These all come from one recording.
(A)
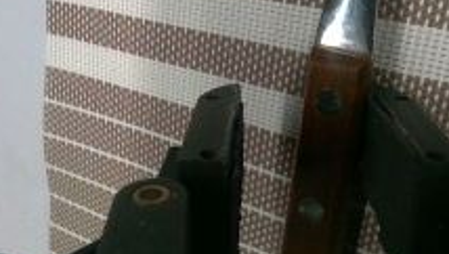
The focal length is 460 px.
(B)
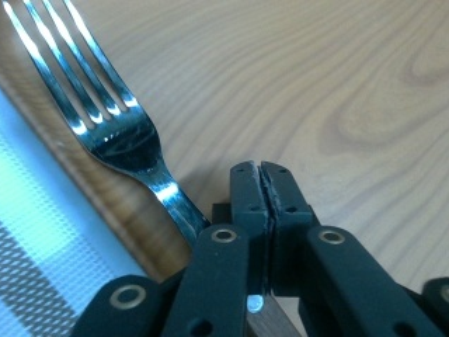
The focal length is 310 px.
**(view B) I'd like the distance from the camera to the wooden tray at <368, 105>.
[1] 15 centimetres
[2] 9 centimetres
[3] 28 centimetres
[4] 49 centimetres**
[1] 15 centimetres

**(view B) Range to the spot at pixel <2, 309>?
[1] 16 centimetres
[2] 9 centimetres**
[2] 9 centimetres

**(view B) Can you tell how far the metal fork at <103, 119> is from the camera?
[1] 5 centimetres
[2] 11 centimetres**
[2] 11 centimetres

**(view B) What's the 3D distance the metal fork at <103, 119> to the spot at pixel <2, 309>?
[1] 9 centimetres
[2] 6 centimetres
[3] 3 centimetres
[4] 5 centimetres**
[2] 6 centimetres

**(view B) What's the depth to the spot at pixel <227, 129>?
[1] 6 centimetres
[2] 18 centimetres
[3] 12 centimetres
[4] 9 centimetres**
[3] 12 centimetres

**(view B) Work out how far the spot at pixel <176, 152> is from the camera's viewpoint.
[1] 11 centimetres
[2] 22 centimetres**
[1] 11 centimetres

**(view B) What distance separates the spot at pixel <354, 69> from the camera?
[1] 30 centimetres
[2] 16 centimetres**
[2] 16 centimetres

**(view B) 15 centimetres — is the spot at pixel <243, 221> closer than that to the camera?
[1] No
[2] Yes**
[2] Yes

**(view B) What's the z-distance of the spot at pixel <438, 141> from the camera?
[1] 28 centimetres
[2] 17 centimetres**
[2] 17 centimetres

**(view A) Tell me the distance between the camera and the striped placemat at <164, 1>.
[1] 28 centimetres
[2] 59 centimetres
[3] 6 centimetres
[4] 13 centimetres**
[4] 13 centimetres

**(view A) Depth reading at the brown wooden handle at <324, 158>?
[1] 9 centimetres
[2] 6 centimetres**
[1] 9 centimetres

